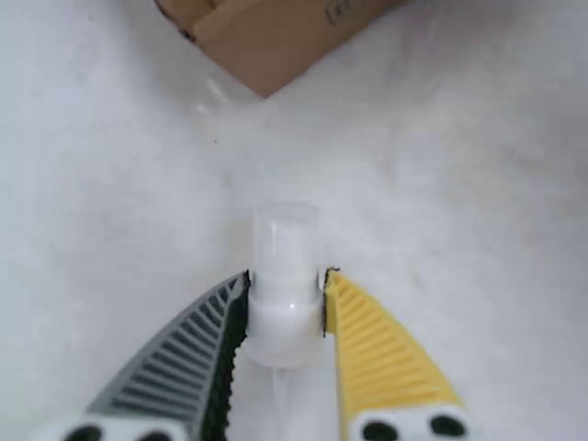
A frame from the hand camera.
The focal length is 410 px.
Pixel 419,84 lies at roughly 0.145 m from the camera.
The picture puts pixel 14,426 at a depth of 0.193 m.
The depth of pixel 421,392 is 0.084 m.
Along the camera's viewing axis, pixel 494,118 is 0.138 m out.
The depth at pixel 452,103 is 0.142 m.
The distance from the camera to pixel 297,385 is 0.155 m.
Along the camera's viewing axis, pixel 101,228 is 0.181 m out.
